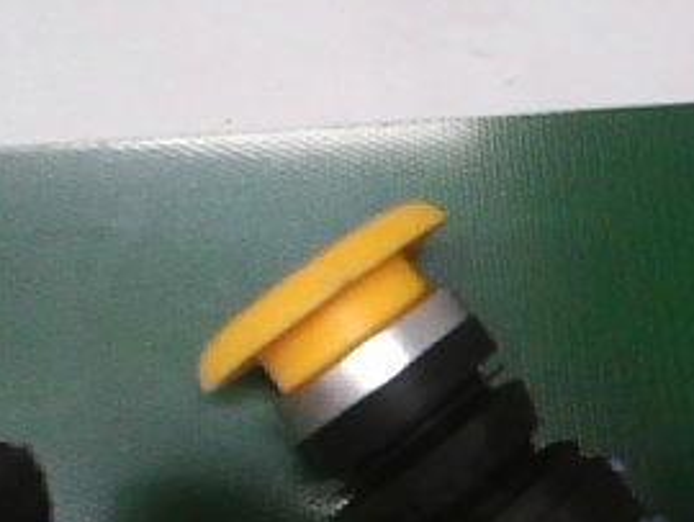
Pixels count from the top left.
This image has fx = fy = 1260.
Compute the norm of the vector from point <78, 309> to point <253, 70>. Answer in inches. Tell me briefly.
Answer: I'd say 3.8 inches.
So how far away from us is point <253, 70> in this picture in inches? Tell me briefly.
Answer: Roughly 10.7 inches.
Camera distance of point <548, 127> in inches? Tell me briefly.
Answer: The camera is 7.8 inches from point <548, 127>.
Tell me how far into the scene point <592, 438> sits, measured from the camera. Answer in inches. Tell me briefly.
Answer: About 7.4 inches from the camera.
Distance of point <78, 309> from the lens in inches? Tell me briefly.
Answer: Depth: 7.5 inches.
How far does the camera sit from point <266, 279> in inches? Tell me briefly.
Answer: It's roughly 7.6 inches from the lens.
